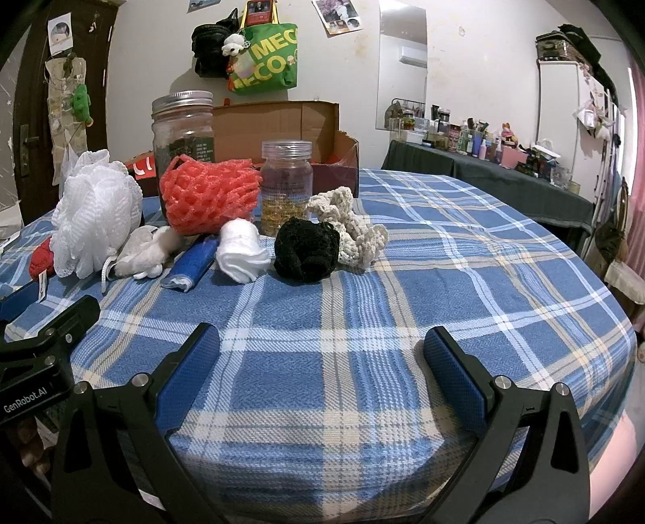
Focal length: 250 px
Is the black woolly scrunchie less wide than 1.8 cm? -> Nope.
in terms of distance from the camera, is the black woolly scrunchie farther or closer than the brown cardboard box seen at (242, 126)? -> closer
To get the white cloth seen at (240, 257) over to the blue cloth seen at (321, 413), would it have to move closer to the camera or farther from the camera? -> closer
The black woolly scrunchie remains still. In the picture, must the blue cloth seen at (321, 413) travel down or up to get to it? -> up
